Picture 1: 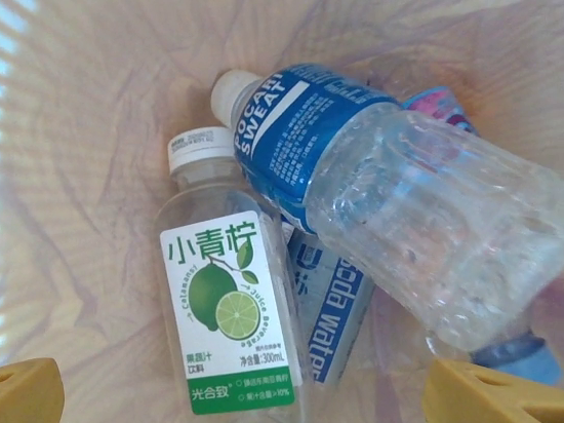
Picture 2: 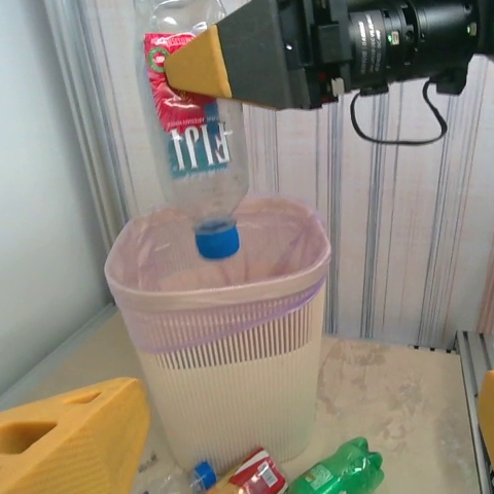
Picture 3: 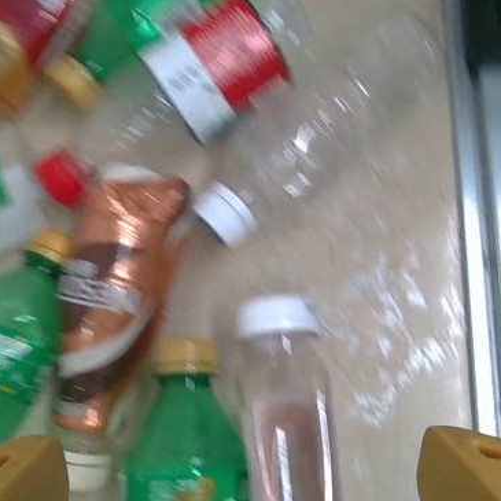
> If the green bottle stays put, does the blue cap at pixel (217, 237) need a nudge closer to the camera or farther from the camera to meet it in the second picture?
farther
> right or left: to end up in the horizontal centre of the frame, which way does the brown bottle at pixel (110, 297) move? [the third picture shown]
right
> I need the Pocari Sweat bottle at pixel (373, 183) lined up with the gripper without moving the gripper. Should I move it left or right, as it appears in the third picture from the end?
left
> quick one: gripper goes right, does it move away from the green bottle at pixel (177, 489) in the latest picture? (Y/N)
Y
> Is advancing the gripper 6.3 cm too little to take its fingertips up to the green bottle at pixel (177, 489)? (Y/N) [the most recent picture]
Y
